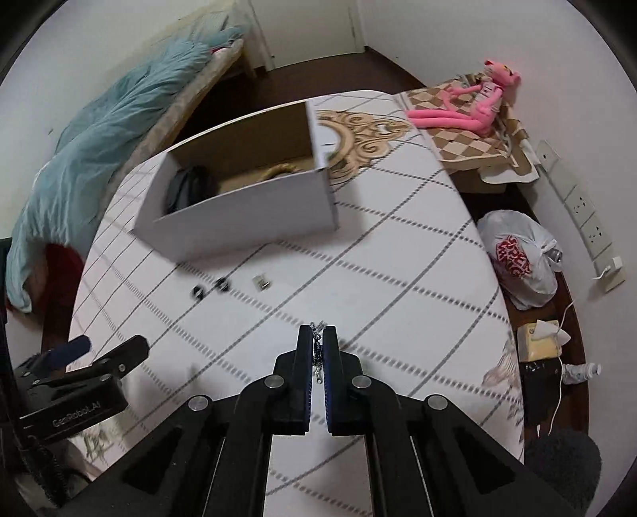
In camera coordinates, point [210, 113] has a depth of 57.5 inches.
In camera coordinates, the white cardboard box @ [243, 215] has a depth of 7.1 inches.
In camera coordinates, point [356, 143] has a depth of 10.2 inches.
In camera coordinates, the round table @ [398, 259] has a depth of 7.4 inches.
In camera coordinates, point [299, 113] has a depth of 8.4 inches.
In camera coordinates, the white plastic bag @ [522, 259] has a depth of 16.0 inches.
